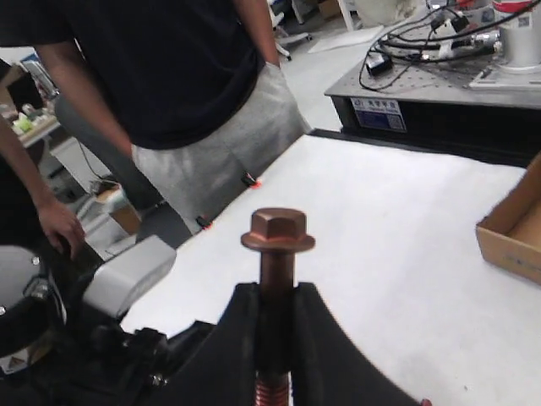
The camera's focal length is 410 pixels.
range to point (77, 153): 9 ft.
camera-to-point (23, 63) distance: 10 ft.
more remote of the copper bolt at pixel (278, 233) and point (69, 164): Point (69, 164).
